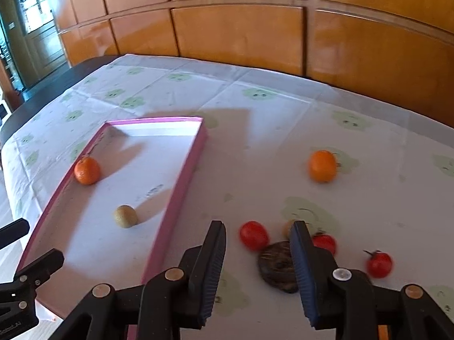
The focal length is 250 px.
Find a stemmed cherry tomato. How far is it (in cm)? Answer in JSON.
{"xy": [379, 264], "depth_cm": 19.6}
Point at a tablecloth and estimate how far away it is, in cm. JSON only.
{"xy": [442, 210], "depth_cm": 24.5}
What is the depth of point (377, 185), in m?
0.28
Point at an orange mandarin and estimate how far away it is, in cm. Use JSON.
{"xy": [322, 166], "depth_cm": 28.1}
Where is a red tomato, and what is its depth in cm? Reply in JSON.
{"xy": [254, 235], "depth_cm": 22.7}
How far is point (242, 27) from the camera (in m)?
0.49
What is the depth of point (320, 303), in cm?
6.7
